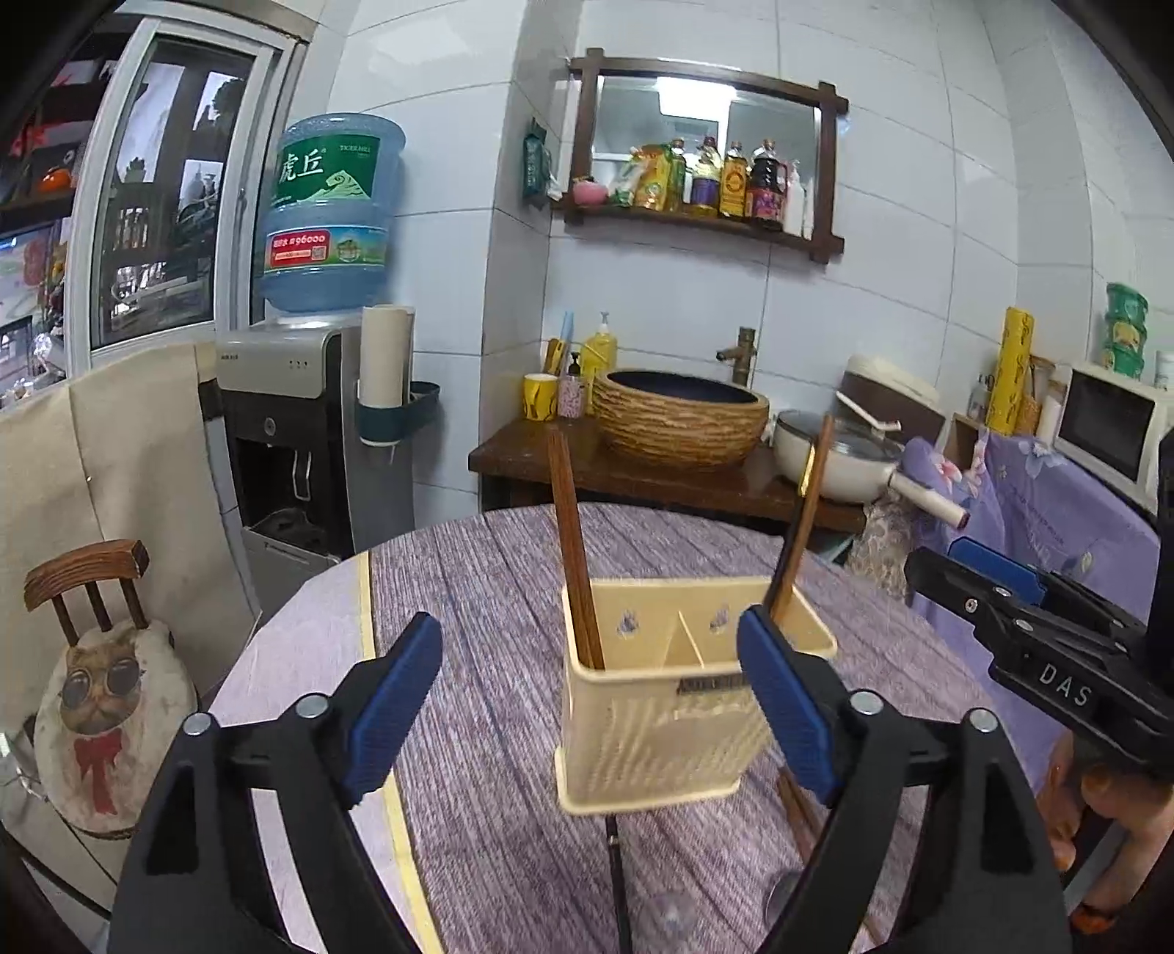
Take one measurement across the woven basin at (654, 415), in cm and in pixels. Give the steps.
Physical size ≈ 33.6 cm
Opposite edges: (594, 409), (762, 429)
Size in pixels = sqrt((762 - 594)^2 + (429 - 409)^2) = 169 px
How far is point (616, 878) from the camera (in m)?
0.199
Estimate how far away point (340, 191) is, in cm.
54.0
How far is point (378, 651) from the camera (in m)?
0.350
